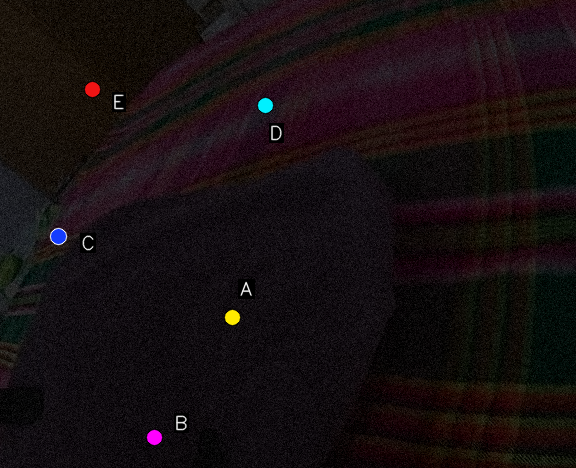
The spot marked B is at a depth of 13.0 cm.
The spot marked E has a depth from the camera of 115.7 cm.
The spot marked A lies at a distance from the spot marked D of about 24.4 cm.
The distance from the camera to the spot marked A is 13.6 cm.
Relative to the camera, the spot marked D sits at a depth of 34.1 cm.
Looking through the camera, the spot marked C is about 50.3 cm away.
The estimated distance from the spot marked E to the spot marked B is 126.8 cm.
